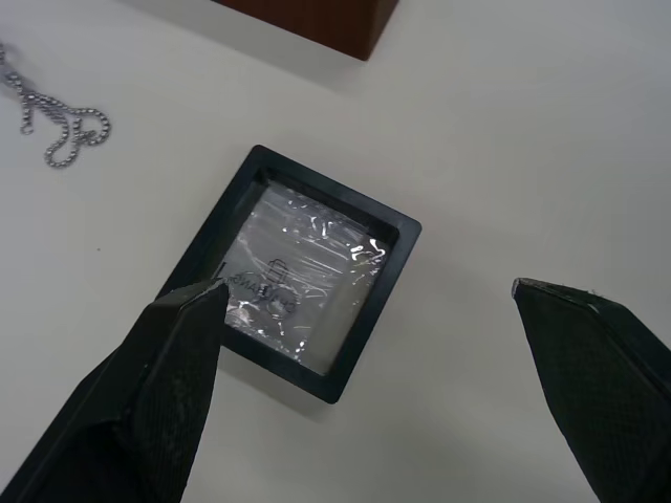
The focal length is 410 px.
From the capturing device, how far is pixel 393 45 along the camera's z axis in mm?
190

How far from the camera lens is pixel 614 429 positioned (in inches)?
2.61

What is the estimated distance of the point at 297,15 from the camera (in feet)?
0.581

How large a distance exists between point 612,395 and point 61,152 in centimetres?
20.2

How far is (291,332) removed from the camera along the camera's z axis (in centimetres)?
14.7

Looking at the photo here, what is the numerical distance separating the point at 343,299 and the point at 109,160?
0.113 metres

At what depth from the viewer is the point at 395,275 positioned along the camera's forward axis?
14.4 cm

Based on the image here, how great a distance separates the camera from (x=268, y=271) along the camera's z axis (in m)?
0.155

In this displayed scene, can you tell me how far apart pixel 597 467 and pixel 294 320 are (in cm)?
10.0

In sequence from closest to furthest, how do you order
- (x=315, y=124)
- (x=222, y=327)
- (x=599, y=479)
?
(x=599, y=479)
(x=222, y=327)
(x=315, y=124)

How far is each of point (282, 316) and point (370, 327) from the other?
0.032 meters

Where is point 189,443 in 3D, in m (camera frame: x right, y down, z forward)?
(-0.026, 0.035, 0.073)

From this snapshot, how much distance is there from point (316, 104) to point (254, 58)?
37 mm

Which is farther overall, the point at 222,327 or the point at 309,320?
the point at 309,320

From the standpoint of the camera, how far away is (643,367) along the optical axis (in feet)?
0.200

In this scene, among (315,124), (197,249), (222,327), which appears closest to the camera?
(222,327)

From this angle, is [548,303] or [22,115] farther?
[22,115]

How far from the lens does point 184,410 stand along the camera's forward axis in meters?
0.071

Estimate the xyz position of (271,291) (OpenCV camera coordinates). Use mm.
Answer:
(-24, 16, 152)

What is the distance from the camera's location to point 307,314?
0.151 meters

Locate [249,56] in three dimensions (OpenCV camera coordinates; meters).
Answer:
(-0.039, -0.087, 0.186)

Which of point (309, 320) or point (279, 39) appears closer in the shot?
point (309, 320)

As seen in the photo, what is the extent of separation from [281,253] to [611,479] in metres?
0.118
